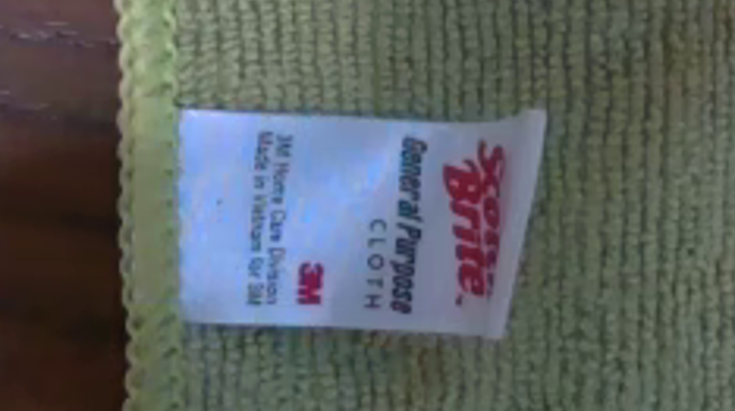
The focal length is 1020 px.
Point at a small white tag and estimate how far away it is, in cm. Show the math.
Pixel: (347, 211)
Opposite edges: (179, 209), (524, 224)
Size in pixels = sqrt((524 - 179)^2 + (224 - 209)^2) = 345 px
True size ≈ 3.3 cm
Distance = focal length * true size / size in pixels = 1020 * 3.3 / 345 = 9.8 cm
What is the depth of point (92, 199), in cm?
9.8
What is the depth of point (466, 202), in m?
0.102
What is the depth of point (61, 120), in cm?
9.7
